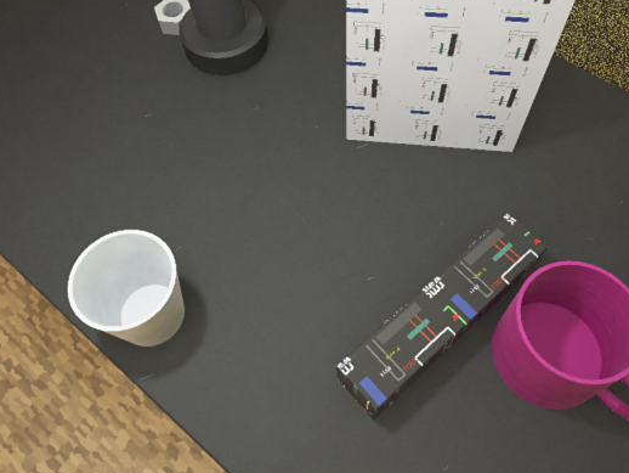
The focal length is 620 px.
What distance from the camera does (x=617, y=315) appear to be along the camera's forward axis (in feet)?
1.546

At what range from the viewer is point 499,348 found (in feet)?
1.624

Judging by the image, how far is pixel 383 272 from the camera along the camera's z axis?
55.5cm

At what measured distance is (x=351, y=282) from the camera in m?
0.552

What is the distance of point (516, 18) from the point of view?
0.451 metres

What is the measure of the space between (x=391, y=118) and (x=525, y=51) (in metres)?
0.142

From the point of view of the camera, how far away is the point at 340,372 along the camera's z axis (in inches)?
18.99

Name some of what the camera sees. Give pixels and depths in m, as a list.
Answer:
- cup (128, 288): 0.545 m
- mug (574, 341): 0.516 m
- box (452, 28): 0.467 m
- nut (169, 11): 0.700 m

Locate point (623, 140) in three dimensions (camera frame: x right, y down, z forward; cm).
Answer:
(30.8, -9.6, 60.5)

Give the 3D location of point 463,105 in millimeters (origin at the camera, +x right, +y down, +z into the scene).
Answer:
(135, -119, 549)

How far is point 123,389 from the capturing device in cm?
122.9

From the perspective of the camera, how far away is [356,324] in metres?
0.535

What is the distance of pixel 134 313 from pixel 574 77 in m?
0.504

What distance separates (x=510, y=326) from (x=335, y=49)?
37.0cm
